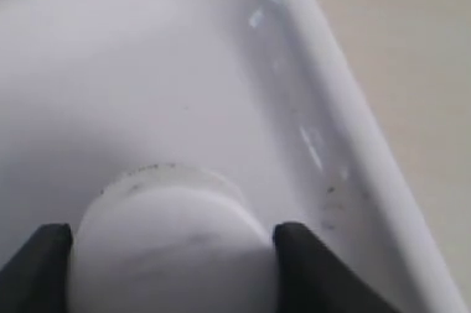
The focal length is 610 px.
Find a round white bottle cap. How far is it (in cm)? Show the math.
Position in the image: (172, 291)
Edge pixels: (68, 278), (277, 278)
Apparent size = 277 − 68 = 209 px
Actual size ≈ 3.4 cm
Depth = focal length × actual size ÷ apparent size = 610 × 3.4 ÷ 209 = 9.9 cm
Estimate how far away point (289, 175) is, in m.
0.138
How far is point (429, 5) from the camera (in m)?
0.147
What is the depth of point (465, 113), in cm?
13.9
